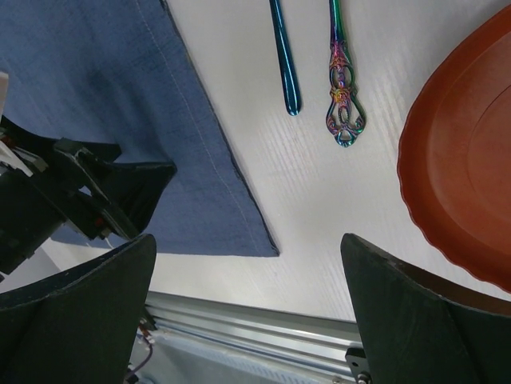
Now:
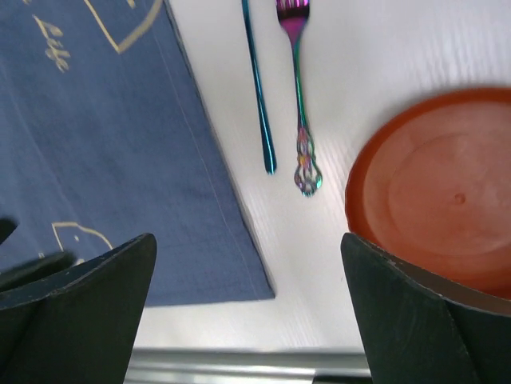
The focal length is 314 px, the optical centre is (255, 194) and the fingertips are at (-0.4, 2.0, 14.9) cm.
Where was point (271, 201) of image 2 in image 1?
[294, 150]
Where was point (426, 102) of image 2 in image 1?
out of view
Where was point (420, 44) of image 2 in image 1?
out of view
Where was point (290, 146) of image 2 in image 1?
[320, 74]
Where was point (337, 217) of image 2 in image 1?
[385, 174]
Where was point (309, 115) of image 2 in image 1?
[349, 24]
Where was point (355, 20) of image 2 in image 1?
out of view
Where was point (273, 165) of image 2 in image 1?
[297, 102]
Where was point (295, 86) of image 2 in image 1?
out of view
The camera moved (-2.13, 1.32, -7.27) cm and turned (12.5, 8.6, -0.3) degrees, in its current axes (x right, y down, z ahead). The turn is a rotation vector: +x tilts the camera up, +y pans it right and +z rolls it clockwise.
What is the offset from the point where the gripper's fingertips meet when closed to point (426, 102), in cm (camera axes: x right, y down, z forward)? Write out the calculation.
Match in image 1: out of view, so can't triangulate
Depth by eye ≈ 22.6 cm
Right of the camera ≈ 12.5 cm
Down from the camera ≈ -6.8 cm
Offset = (right, down, depth) − fingertips = (12.5, -6.8, 22.6) − (-0.4, 2.0, 14.9) = (12.9, -8.8, 7.7) cm
Is that point where the fingertips would close? no
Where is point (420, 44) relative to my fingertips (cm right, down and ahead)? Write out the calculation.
Match in image 1: out of view, so can't triangulate
Depth by eye ≈ 22.2 cm
Right of the camera ≈ 11.8 cm
Down from the camera ≈ -10.8 cm
Offset = (right, down, depth) − fingertips = (11.8, -10.8, 22.2) − (-0.4, 2.0, 14.9) = (12.2, -12.8, 7.3) cm
Is that point where the fingertips would close? no
